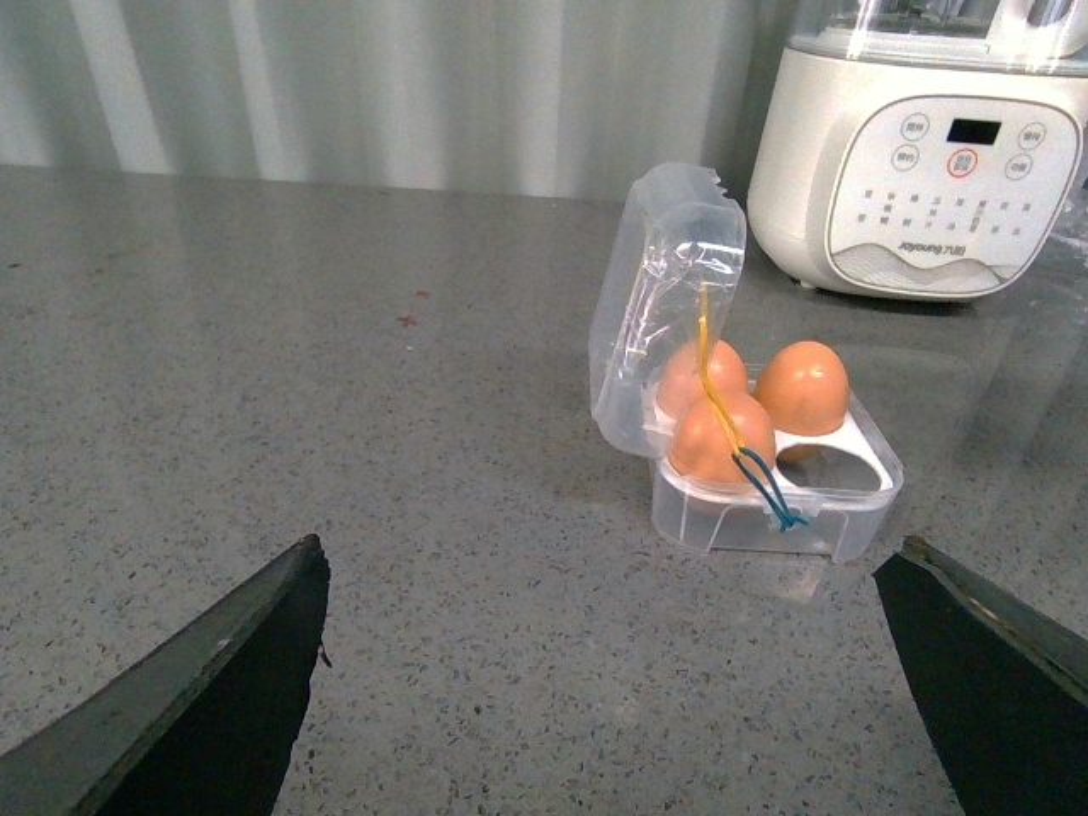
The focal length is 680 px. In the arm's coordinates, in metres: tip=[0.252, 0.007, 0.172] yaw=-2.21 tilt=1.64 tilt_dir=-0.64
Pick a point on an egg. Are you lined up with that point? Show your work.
Egg: pixel (677, 386)
Where the gripper would land if it went straight down: below the picture
Gap right in the picture ≈ 0.041 m
Gap up in the picture ≈ 0.141 m
Picture right, in the arm's axes = (cos(yaw), sin(yaw)) = (cos(-2.21), sin(-2.21)) = (-0.597, -0.803)
Picture up, in the arm's axes = (-sin(yaw), cos(yaw)) = (0.803, -0.597)
Move = gap right × picture right + gap up × picture up = 0.041 × (-0.597, -0.803) + 0.141 × (0.803, -0.597) = (0.089, -0.117) m
Target = tip + move = (0.252, 0.007) + (0.089, -0.117) = (0.341, -0.110) m
Distance to move = √(0.089² + (-0.117)²) = 0.147 m
Lined up (within 0.02 m)? 0.147 ≥ 0.02, so no
